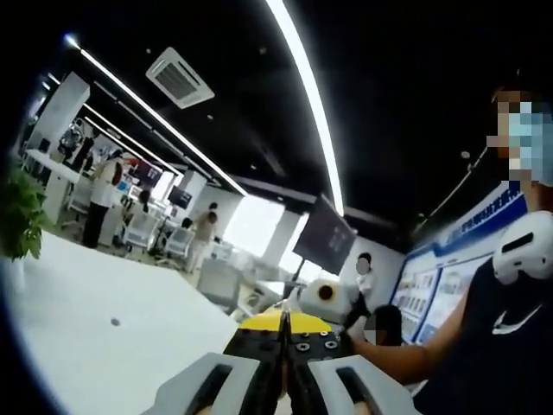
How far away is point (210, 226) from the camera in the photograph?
11.122ft

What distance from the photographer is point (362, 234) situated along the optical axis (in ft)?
14.749

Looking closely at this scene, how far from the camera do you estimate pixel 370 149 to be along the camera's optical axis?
2.005 meters

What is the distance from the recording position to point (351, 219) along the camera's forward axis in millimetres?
3942

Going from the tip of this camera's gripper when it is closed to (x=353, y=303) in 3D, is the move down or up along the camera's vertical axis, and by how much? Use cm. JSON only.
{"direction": "down", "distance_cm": 6.8}

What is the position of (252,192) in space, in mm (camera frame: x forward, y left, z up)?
(5778, 1063, 1088)

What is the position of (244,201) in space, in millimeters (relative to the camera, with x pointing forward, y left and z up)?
(5957, 1355, 836)

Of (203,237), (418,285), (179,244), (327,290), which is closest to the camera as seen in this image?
(327,290)

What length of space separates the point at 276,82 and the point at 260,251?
440.6 cm

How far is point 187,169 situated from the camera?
5.722 m

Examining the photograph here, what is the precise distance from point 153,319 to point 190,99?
243.6 centimetres

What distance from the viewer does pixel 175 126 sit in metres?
2.964

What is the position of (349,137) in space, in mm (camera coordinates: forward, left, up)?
(1983, -791, 1106)

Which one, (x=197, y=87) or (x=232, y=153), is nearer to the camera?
(x=197, y=87)

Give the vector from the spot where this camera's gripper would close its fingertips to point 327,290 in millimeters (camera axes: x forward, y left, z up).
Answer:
(122, -63, -41)

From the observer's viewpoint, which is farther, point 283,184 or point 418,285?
point 283,184

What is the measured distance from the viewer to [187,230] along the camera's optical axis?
289.8cm

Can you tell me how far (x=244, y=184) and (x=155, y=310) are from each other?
16.280ft

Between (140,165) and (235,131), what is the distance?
1.776m

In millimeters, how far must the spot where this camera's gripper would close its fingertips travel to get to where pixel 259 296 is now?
2417

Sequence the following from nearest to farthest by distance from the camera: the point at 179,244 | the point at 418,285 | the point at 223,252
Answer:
the point at 418,285 → the point at 179,244 → the point at 223,252

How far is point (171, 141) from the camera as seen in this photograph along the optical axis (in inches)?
162.45

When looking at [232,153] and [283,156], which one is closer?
[283,156]

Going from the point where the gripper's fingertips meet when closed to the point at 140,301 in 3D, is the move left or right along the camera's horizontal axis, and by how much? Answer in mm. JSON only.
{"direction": "left", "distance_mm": 634}

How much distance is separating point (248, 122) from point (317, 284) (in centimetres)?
279.0

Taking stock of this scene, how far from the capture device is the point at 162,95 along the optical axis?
6.447 ft

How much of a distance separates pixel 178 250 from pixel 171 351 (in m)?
2.922
